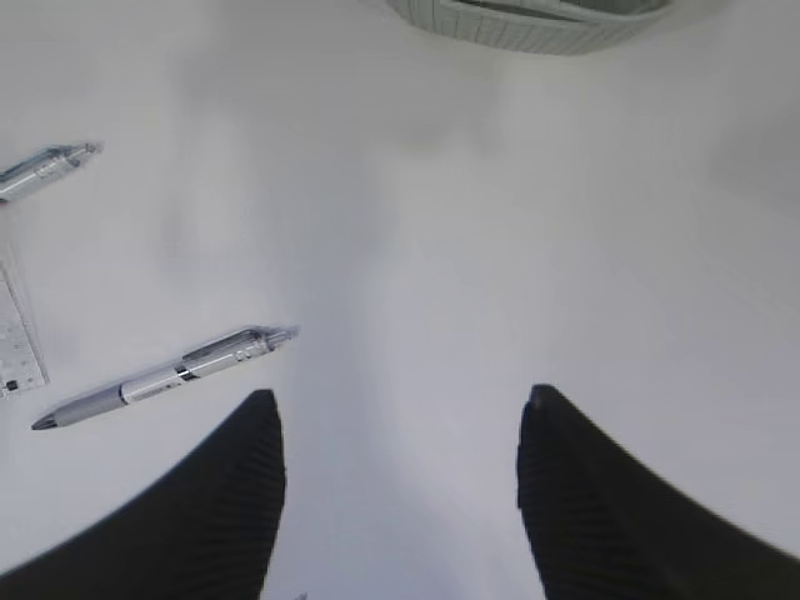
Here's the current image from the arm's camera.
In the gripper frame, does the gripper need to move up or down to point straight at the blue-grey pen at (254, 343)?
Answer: Down
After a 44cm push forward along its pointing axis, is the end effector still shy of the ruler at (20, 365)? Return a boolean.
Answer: False
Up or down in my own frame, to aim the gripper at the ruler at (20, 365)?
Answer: Down
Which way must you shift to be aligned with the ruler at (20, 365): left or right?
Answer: Left
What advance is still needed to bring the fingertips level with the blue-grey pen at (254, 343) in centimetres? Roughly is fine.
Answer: 19cm
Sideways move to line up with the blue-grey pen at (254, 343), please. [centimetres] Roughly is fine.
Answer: Left by 7cm
